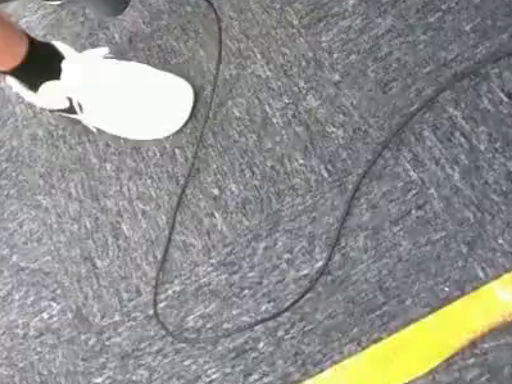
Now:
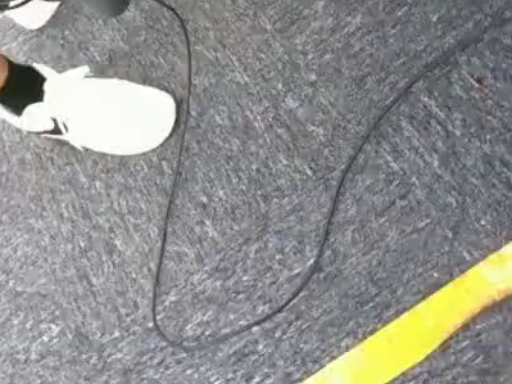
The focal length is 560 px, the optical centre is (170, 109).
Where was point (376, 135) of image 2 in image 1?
[397, 142]
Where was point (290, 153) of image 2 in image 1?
[307, 152]
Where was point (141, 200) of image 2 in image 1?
[152, 187]
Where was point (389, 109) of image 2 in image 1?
[413, 117]
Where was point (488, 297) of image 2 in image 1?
[499, 317]
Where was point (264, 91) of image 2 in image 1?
[286, 87]
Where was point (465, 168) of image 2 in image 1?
[486, 184]
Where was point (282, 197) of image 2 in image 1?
[296, 196]
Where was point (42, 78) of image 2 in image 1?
[61, 57]
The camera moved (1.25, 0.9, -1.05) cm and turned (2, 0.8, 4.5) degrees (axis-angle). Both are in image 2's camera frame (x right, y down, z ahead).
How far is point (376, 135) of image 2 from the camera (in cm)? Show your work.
Match in image 1: (397, 142)
Lens distortion: small
With the camera's turn undone = (397, 142) rotated by (-2, -0.8, -4.5) degrees = (391, 144)
Disparity in x = 391 − 376 = 15 px
Pixels from centre = 391 − 170 = 221 px
Depth = (focal length × move right − pixels from centre × move ahead) ÷ disparity = (560 × 1.25 − 221 × (-1.05)) ÷ 15 = (700 − (-232.05)) ÷ 15 = 932.05 ÷ 15 = 62.1 cm
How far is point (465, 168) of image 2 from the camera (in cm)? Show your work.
Match in image 1: (486, 184)
Lens distortion: small
With the camera's turn undone = (486, 184) rotated by (-2, -0.8, -4.5) degrees = (483, 179)
Disparity in x = 483 − 465 = 18 px
Pixels from centre = 483 − 170 = 313 px
Depth = (focal length × move right − pixels from centre × move ahead) ÷ disparity = (560 × 1.25 − 313 × (-1.05)) ÷ 18 = (700 − (-328.65)) ÷ 18 = 1028.65 ÷ 18 = 57.1 cm
